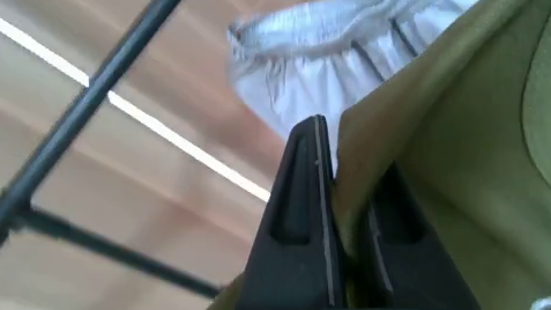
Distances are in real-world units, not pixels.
The Euclidean distance from pixel 13,142 to pixel 214,199 measures 31.9 centimeters.
The camera is separated from pixel 176,144 by 64.5 centimeters.
Comparing pixel 214,199 with pixel 43,6, the nearer to the camera is pixel 43,6.
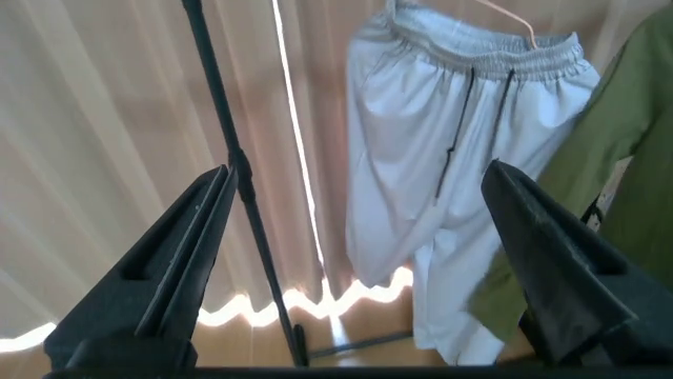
The Euclidean distance from pixel 27,75 to pixel 398,35 measures 69.2 centimeters.
The camera is separated from pixel 468,223 by 49.7 centimeters.
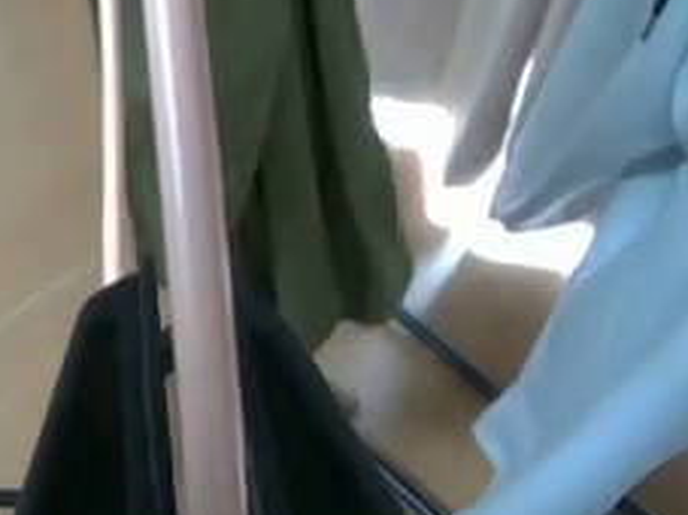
The Euclidean distance from pixel 425,183 to pixel 644,434 measures 81.7 centimeters.
The camera is separated from pixel 574,486 by 57.3 centimeters.
